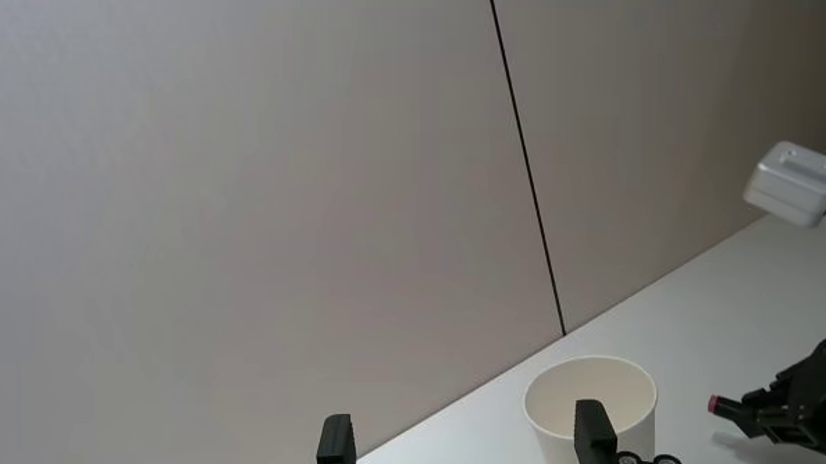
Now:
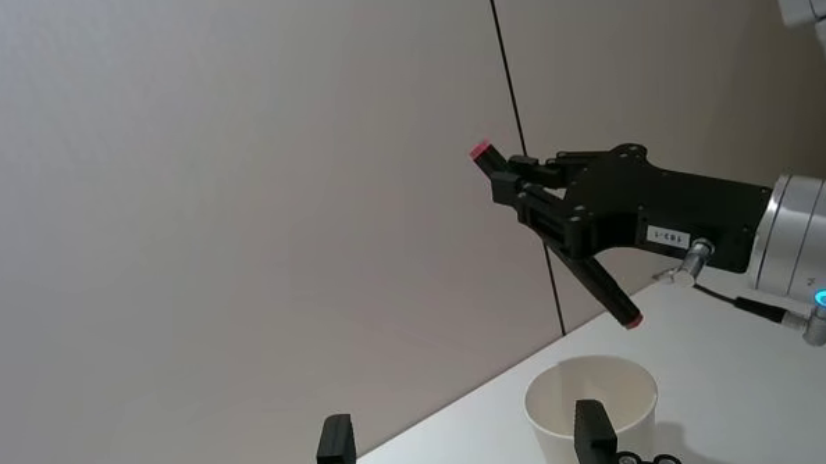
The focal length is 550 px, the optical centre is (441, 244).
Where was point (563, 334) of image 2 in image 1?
[564, 333]
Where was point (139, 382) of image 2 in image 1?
[140, 383]
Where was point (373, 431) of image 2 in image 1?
[373, 431]
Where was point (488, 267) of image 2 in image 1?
[489, 267]
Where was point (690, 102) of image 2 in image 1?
[691, 101]
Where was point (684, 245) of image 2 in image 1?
moved
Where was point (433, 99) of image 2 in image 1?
[433, 99]
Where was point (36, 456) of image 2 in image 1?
[38, 457]
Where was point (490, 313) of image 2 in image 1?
[490, 313]
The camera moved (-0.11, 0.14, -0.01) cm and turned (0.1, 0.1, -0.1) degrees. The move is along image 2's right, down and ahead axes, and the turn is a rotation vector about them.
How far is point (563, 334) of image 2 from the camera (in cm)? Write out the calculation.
Same point in image 1: (564, 333)
Lens distortion: small
With the camera's turn undone = (564, 333) rotated by (-0.1, -0.1, 0.1) degrees = (563, 334)
Parallax in x = 563 − 563 = 0 px, too small to triangulate
Depth by eye ≈ 64.4 cm
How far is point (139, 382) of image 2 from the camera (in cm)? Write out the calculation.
Same point in image 1: (140, 383)
Lens distortion: small
With the camera's turn undone = (140, 383) rotated by (-0.1, -0.1, 0.1) degrees = (138, 384)
Parallax in y = 384 − 382 = 2 px, too small to triangulate
Depth by eye ≈ 43.1 cm
